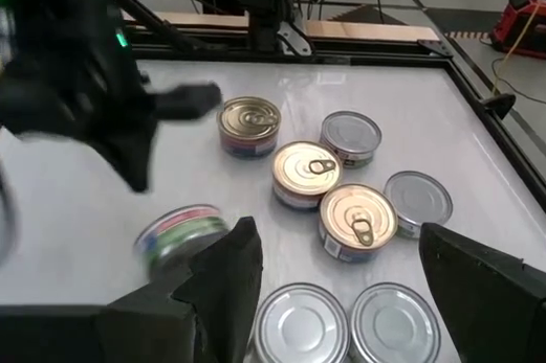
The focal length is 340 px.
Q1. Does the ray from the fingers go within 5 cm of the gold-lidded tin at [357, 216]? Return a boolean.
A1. false

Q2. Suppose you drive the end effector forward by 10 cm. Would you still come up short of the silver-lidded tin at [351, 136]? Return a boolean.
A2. true

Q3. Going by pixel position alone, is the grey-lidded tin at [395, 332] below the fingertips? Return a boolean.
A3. true

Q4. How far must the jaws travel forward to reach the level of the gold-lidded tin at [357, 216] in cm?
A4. 23.7 cm

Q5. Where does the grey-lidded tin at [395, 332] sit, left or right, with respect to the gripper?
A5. right

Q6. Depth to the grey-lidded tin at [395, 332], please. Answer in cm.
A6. 30.8 cm

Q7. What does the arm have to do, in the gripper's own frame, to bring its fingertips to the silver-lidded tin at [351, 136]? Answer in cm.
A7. right by 4.3 cm, down by 5.7 cm, forward by 36.1 cm

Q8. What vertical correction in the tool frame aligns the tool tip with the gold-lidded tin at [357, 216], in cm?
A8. down by 11.5 cm

